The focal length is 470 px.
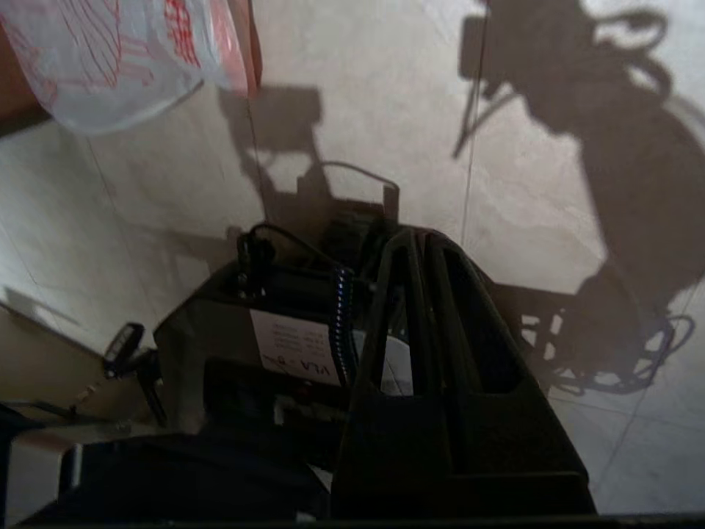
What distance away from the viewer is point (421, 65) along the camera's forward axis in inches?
21.47

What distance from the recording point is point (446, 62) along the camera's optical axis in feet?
1.748

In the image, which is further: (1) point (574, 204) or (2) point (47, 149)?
(2) point (47, 149)

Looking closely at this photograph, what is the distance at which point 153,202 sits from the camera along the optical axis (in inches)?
32.82

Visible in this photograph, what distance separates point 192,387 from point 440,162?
44.0cm

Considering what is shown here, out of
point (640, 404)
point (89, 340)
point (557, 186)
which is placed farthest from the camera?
point (89, 340)

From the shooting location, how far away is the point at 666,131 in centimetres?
48.9

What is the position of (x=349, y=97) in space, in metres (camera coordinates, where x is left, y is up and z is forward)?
(0.002, 0.212, 0.599)

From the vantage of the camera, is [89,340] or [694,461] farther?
[89,340]

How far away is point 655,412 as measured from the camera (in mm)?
712

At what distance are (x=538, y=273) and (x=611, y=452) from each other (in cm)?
40.5

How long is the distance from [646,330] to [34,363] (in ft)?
4.230

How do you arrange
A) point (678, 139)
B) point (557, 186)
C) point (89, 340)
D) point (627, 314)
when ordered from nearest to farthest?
point (678, 139), point (557, 186), point (627, 314), point (89, 340)

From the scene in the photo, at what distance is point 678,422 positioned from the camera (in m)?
0.707

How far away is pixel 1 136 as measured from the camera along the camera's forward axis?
0.667m

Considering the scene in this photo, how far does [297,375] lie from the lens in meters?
0.543

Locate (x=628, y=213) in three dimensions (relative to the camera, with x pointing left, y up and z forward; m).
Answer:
(-0.340, 0.063, 0.554)

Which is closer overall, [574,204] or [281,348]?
[281,348]

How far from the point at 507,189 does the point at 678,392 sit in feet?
1.402

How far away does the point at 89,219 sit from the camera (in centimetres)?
91.8

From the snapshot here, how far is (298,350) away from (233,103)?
36.6cm

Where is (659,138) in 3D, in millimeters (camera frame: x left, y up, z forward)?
(-342, 140, 495)

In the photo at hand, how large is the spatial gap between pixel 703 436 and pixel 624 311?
287mm
